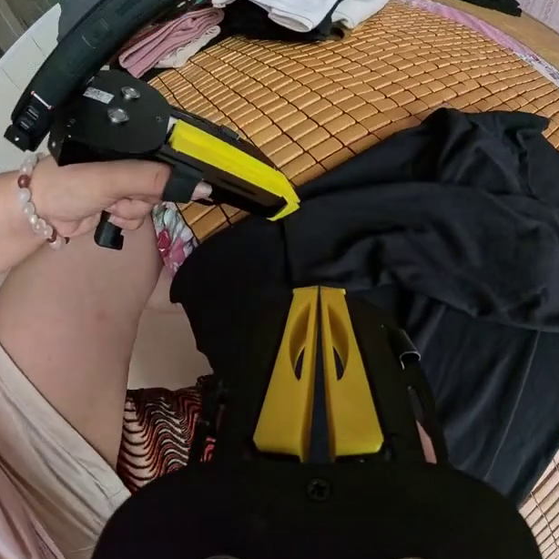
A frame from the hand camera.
So is the point at (142, 180) further from the camera than 7cm, would you say? True or false?
true
distance the point at (426, 235) and the point at (381, 383)
Measure in centimetres. Round it. Digits only.
20
In terms of distance to the camera, which is greater: the point at (103, 328) or the point at (426, 235)?
point at (103, 328)
